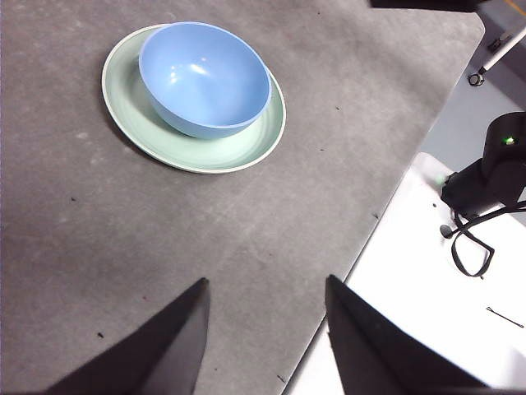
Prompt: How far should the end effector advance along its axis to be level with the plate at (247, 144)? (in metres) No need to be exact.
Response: About 0.31 metres.

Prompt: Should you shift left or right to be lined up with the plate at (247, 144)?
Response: Left.

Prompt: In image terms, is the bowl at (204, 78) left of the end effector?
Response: Yep.

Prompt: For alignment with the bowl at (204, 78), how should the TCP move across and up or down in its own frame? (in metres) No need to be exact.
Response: Left by 0.08 metres; up by 0.05 metres.

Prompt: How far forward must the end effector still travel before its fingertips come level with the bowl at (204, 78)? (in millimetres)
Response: About 358 millimetres.

